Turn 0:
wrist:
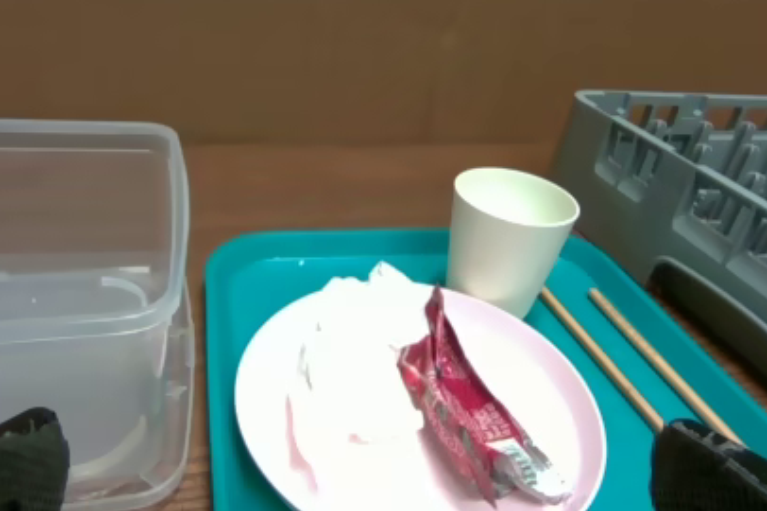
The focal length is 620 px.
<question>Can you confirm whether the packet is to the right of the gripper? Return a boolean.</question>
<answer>True</answer>
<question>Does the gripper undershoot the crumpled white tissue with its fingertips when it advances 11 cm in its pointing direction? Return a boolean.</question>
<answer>True</answer>
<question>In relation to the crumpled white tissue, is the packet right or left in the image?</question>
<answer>Right.</answer>
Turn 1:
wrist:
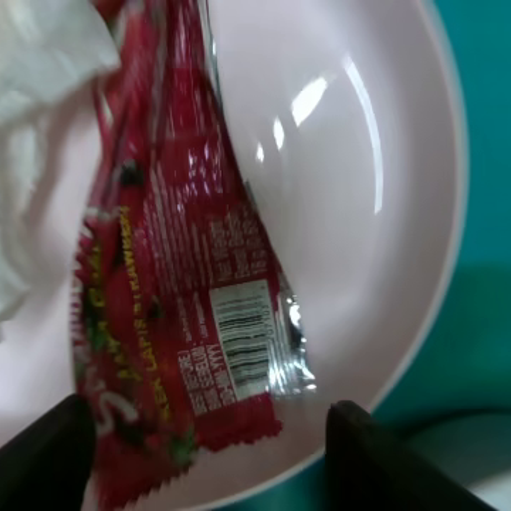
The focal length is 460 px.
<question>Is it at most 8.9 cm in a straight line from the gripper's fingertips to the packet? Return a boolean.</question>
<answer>True</answer>
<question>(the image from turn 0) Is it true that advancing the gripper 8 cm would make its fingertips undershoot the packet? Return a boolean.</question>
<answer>True</answer>
